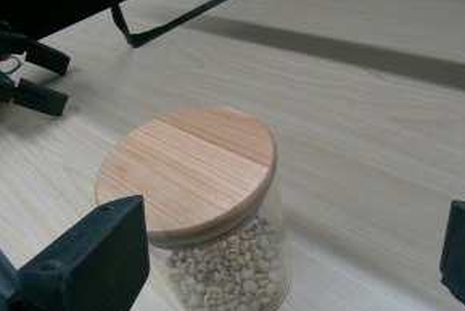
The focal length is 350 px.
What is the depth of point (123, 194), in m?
0.121
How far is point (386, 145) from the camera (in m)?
0.243
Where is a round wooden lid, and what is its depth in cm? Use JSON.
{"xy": [195, 161], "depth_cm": 12.5}
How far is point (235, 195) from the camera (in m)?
0.112
